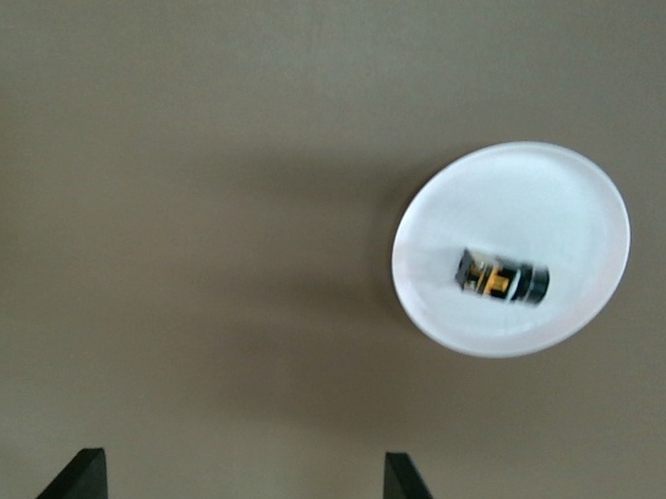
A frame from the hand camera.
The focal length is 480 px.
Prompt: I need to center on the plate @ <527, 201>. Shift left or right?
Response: That's right.

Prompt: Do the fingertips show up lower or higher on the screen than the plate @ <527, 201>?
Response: The fingertips are lower in the image.

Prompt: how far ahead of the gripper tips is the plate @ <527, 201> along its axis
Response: That'd be 9.1in.

